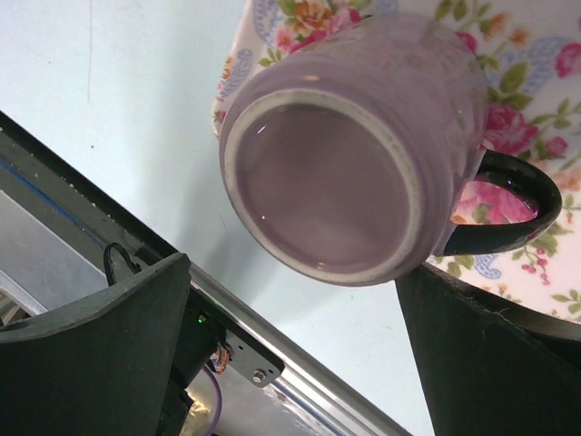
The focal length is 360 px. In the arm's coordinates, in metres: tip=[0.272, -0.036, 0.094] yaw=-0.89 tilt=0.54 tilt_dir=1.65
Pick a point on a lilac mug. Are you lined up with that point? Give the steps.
Lilac mug: pixel (351, 149)
Going straight down, the gripper lands at: (353, 179)
Error right in the picture ≈ 0.026 m
Error up in the picture ≈ 0.059 m
Picture right, in the arm's axes = (cos(yaw), sin(yaw)) = (cos(-0.89), sin(-0.89)) = (0.629, -0.777)
Picture up, in the arm's axes = (-sin(yaw), cos(yaw)) = (0.777, 0.629)
Move = error right · picture right + error up · picture up = 0.026 · (0.629, -0.777) + 0.059 · (0.777, 0.629) = (0.062, 0.017) m
Goal = tip + move = (0.272, -0.036) + (0.062, 0.017) = (0.334, -0.019) m
Length of the move = √(0.062² + 0.017²) = 0.064 m
Lined up (within 0.02 m)? 0.064 ≥ 0.02, so no
